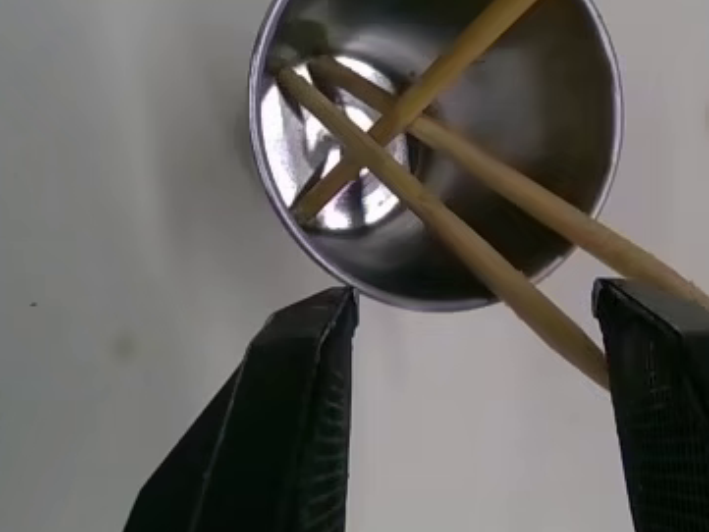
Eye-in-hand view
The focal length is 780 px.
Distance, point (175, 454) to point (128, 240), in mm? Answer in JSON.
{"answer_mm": 140}
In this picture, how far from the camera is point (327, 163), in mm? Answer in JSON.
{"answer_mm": 196}
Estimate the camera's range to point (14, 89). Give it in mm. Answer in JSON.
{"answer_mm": 199}
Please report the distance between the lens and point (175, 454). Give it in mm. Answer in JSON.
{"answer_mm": 71}
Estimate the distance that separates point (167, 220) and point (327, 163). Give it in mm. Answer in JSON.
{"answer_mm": 44}
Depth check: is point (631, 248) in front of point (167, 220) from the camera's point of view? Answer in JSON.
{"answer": true}
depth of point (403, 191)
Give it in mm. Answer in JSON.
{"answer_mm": 141}
